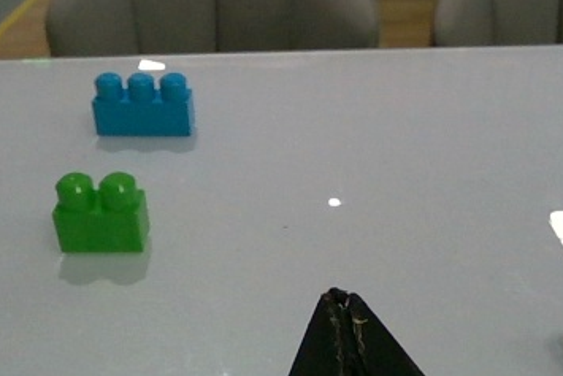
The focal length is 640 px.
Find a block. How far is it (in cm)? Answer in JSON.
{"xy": [141, 108], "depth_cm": 62.1}
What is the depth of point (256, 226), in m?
0.518
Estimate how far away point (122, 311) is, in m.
0.436
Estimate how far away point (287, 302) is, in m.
0.442
